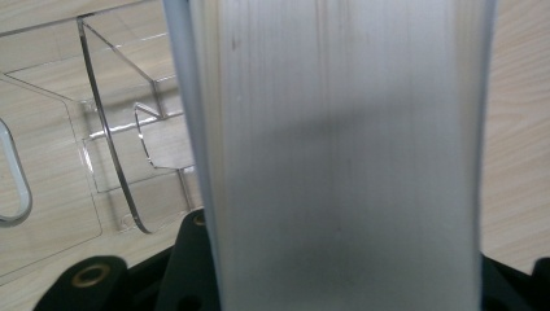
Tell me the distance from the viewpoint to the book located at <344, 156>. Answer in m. around 0.056 m
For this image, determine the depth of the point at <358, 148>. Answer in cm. around 5.6 cm
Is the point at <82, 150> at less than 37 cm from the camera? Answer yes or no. yes
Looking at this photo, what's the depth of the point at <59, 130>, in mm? around 285 mm
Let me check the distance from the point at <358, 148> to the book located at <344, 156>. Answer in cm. around 0.3 cm
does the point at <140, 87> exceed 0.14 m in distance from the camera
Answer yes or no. yes
